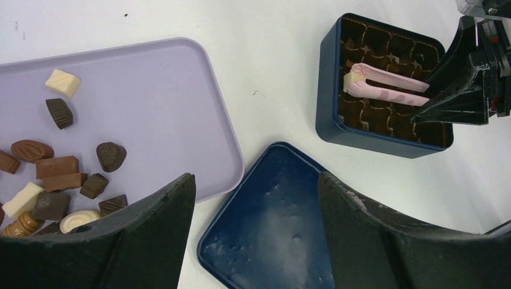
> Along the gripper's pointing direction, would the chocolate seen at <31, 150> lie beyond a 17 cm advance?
no
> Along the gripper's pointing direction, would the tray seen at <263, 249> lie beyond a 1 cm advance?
yes
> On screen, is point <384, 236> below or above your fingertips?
below
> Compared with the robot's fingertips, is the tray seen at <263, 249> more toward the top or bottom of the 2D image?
bottom
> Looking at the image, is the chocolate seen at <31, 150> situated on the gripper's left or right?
left
